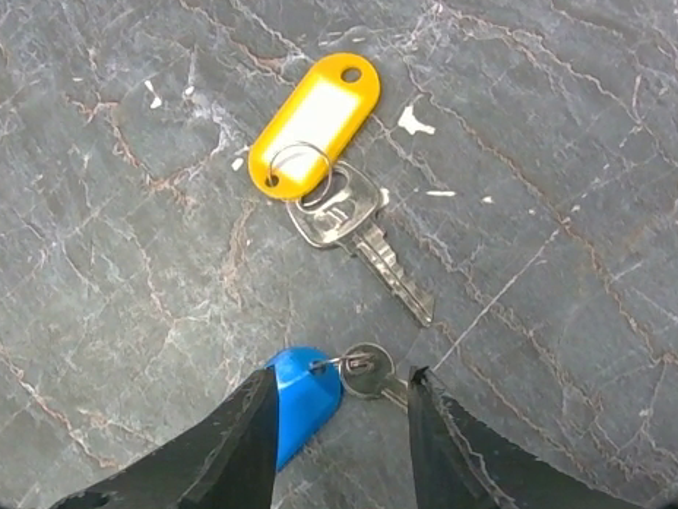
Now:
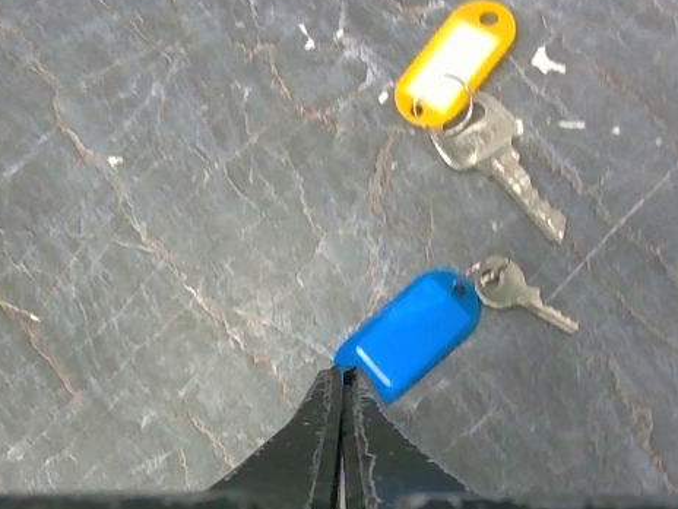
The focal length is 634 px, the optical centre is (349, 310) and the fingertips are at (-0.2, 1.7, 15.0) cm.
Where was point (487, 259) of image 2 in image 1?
[351, 348]
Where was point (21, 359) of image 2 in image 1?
out of view
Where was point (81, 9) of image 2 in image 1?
out of view
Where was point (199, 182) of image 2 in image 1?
[35, 263]
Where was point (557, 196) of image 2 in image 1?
[425, 274]
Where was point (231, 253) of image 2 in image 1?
[72, 345]
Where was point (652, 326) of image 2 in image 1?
[524, 416]
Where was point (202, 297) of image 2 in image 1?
[41, 395]
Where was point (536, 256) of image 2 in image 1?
[404, 341]
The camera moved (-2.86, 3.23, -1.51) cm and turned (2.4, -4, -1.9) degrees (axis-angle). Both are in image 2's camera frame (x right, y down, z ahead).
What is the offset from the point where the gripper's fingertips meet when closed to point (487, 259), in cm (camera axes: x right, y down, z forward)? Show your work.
Match in image 1: (351, 348)
Lens distortion: small
Without the rotation = (351, 348) rotated by (-2.4, 4, 1.9) degrees = (394, 376)
Parallax in y = 376 - 259 = 117 px
Pixels from centre = 376 - 310 = 66 px
Depth = (focal length * move down - pixels from centre * move ahead) / parallax = (634 * 3.23 - 66 * (-1.51)) / 117 = (2047.82 - (-99.66)) / 117 = 2147.48 / 117 = 18.4 cm
Right of the camera = (x - centre x) * depth / focal length = (487 - 349) * 18.4 / 634 = 4.0 cm
Down from the camera = (y - centre y) * depth / focal length = (259 - 310) * 18.4 / 634 = -1.5 cm
From the fingertips = (right, down, depth) - fingertips = (4.0, -1.5, 18.4) - (-0.2, 1.7, 15.0) = (4.2, -3.2, 3.4) cm
Would the fingertips close on that exact spot? no
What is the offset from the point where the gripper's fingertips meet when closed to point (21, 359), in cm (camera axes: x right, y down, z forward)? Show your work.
Match in image 1: out of view, so can't triangulate
Depth: about 19.5 cm
Right of the camera = (x - centre x) * depth / focal length = (21 - 349) * 19.5 / 634 = -10.1 cm
Down from the camera = (y - centre y) * depth / focal length = (359 - 310) * 19.5 / 634 = 1.5 cm
From the fingertips = (right, down, depth) - fingertips = (-10.1, 1.5, 19.5) - (-0.2, 1.7, 15.0) = (-9.9, -0.2, 4.5) cm
Would the fingertips close on that exact spot? no
